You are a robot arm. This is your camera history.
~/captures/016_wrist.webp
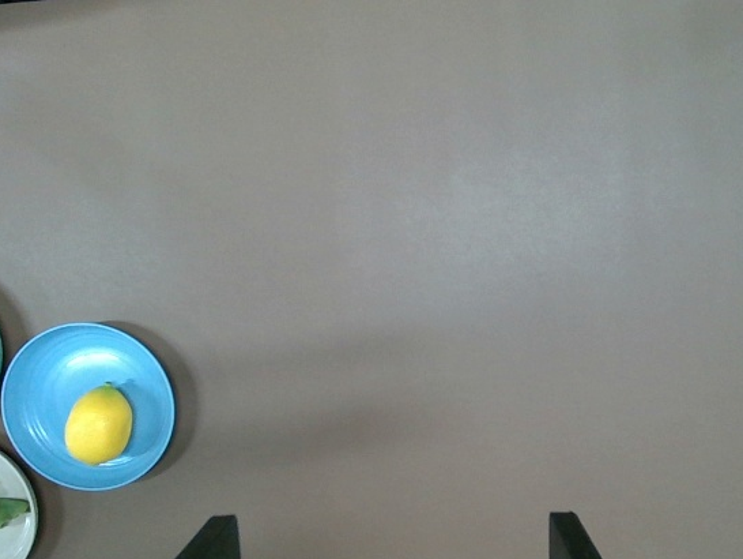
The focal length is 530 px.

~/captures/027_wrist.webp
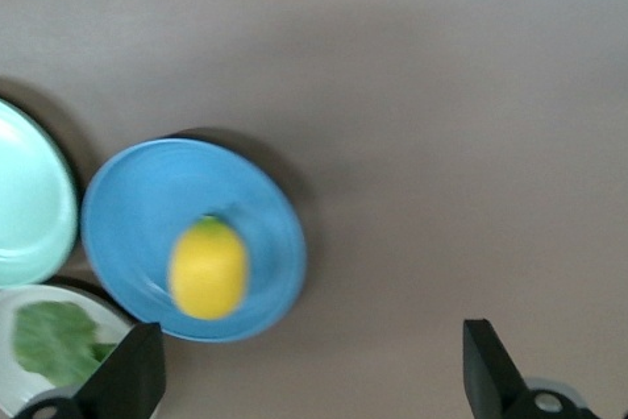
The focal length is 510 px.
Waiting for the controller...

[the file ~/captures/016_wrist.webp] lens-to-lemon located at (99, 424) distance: 58 centimeters
